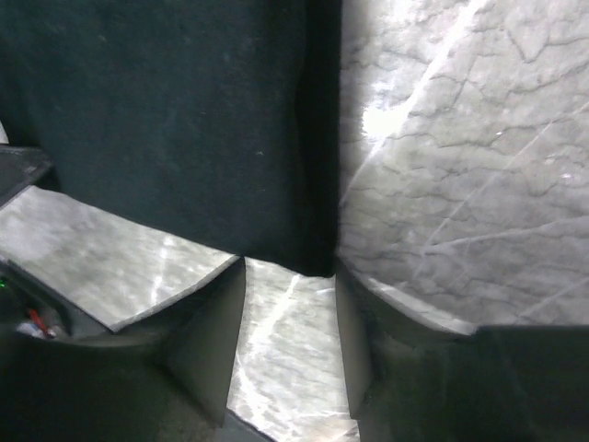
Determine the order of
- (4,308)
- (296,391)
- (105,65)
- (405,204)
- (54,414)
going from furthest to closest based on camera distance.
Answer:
1. (4,308)
2. (296,391)
3. (105,65)
4. (405,204)
5. (54,414)

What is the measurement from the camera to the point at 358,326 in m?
0.079

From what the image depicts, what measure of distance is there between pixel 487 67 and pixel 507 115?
0.047ft

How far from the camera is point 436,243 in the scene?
128 mm

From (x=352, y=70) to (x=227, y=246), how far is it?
3.84 inches

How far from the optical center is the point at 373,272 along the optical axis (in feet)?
0.490

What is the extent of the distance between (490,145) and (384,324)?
0.208 feet

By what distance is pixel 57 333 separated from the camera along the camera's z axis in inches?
17.16

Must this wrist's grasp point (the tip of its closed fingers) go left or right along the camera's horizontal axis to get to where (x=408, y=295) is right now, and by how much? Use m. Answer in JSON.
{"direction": "right", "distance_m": 0.048}

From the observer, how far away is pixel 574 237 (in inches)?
4.10

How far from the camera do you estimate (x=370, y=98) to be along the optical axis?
0.384ft

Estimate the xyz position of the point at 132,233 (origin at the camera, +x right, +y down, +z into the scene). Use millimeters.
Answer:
(-113, 10, 242)

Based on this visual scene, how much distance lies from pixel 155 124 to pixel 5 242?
0.379 m

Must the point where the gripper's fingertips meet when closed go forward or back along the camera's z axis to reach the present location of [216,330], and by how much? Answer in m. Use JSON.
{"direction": "back", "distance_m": 0.059}

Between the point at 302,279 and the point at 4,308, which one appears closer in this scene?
the point at 302,279

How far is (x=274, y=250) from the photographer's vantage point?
0.156 metres

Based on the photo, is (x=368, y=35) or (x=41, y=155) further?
(x=41, y=155)

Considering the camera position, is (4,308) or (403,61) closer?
(403,61)

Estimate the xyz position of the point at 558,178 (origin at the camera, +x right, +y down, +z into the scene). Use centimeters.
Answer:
(7.1, -1.1, 10.0)

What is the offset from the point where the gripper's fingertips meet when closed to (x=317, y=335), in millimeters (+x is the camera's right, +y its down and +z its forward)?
(13, 42, 38)

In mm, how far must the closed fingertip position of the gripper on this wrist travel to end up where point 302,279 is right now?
28

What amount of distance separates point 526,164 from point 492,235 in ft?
0.083

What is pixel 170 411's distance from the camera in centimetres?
6.5

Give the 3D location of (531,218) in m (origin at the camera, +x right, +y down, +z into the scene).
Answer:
(0.069, 0.000, 0.108)

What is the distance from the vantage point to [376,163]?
12.6 cm

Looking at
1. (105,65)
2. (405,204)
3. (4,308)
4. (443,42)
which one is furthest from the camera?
(4,308)

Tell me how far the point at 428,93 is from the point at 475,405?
9.6 centimetres
